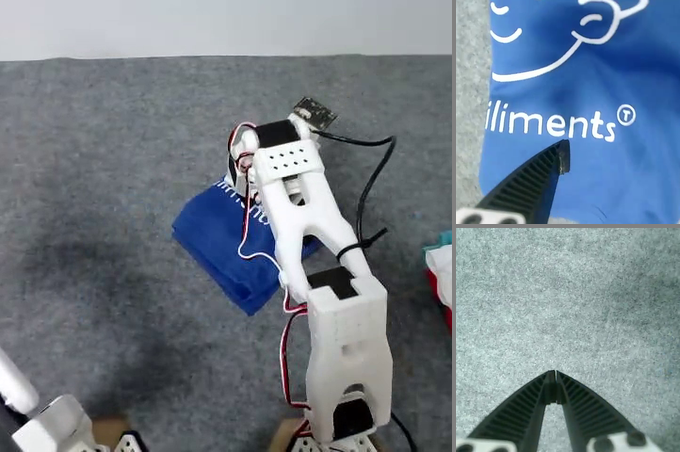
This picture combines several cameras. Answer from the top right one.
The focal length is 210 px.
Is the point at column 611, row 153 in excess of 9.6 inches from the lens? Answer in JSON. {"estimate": false}
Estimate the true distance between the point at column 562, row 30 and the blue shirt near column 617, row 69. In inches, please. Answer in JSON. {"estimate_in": 1.8}
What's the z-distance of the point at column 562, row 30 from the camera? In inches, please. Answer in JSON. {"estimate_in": 5.6}
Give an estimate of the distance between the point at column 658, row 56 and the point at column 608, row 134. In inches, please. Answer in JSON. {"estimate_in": 2.5}
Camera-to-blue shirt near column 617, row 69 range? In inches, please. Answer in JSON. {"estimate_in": 5.6}
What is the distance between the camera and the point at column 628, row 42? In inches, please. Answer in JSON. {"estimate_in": 5.3}
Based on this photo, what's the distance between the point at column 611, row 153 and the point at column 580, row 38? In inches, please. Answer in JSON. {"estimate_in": 3.4}
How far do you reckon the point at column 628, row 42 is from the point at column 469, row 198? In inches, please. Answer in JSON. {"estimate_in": 7.8}
